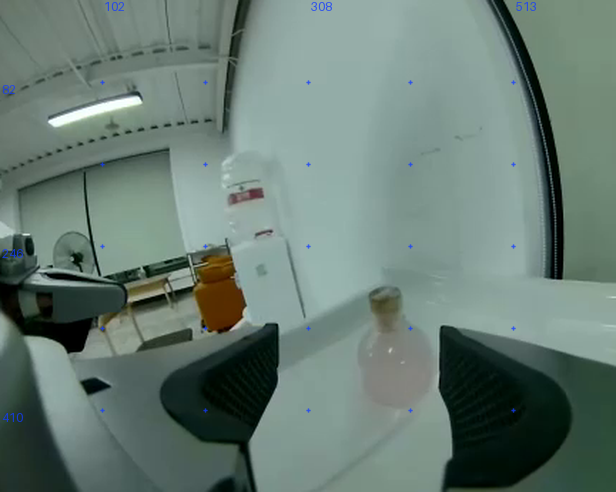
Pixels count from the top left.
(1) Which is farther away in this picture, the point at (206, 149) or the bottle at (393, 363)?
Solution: the point at (206, 149)
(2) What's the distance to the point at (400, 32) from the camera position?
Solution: approximately 244 mm
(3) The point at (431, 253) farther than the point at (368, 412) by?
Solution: approximately 155 mm
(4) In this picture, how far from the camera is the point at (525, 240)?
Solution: approximately 181 mm
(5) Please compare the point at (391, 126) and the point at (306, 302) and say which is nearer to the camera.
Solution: the point at (391, 126)
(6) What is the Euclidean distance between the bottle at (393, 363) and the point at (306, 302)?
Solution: approximately 1024 mm
